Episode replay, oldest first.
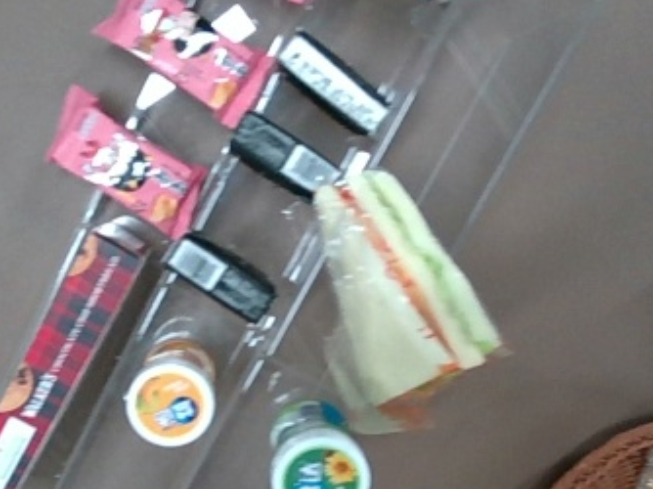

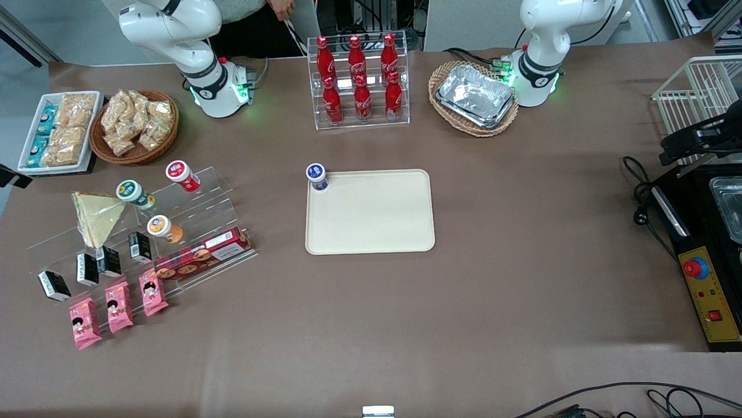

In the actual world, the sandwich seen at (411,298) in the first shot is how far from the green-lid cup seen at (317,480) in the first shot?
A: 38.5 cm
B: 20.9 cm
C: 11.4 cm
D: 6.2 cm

C

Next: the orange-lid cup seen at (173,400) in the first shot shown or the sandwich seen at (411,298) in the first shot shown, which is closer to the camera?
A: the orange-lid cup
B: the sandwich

B

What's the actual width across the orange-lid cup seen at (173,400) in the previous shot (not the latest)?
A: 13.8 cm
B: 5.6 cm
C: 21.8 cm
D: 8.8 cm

B

